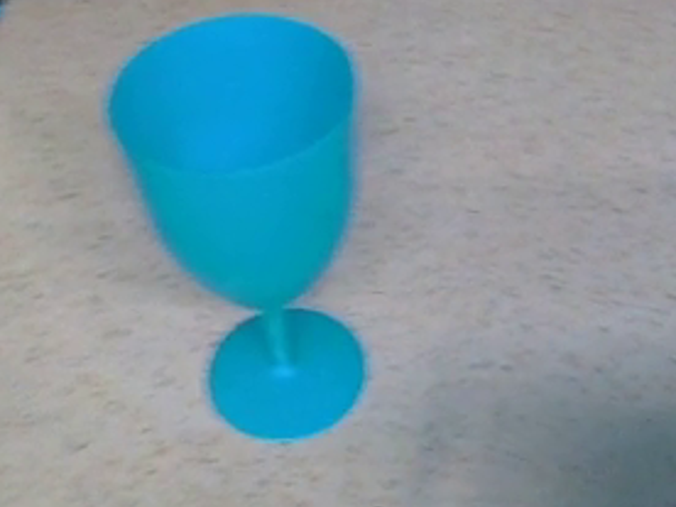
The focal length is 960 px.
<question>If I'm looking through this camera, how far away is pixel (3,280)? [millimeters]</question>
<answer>About 501 millimeters.</answer>
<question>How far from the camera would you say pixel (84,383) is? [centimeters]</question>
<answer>About 45.2 centimeters.</answer>
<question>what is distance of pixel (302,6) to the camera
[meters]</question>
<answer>About 0.644 meters.</answer>
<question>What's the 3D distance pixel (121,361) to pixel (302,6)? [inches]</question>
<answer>About 11.6 inches.</answer>
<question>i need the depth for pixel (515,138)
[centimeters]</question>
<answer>About 54.1 centimeters.</answer>
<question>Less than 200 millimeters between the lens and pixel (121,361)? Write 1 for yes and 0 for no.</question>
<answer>0</answer>
